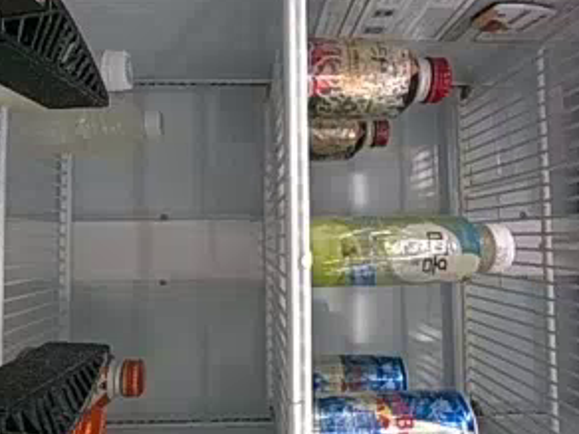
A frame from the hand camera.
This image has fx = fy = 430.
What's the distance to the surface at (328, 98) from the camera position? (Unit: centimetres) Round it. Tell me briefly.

Close to 34 centimetres.

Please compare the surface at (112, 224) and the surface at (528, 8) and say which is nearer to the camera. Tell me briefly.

The surface at (528, 8) is closer.

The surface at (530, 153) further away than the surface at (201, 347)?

no

